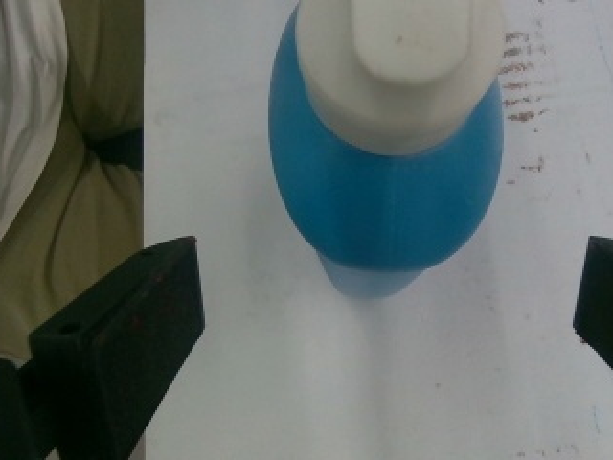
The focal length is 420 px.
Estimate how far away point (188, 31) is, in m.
0.273
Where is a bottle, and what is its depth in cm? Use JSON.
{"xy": [385, 112], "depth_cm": 5.9}
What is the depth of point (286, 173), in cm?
8.7
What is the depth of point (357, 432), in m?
0.228
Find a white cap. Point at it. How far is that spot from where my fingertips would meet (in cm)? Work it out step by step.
Where the fingertips would meet: pixel (383, 253), depth ≈ 11.2 cm
White cap: pixel (399, 56), depth ≈ 5.1 cm
Ahead = object depth - fingertip depth = 5.1 - 11.2 = -6.1 cm
Right of the fingertips ≈ -0.3 cm
Down from the fingertips ≈ -2.8 cm
Distance = √(ahead² + right² + down²) = √((-6.1)² + (-0.3)² + (-2.8)²) = 6.7 cm
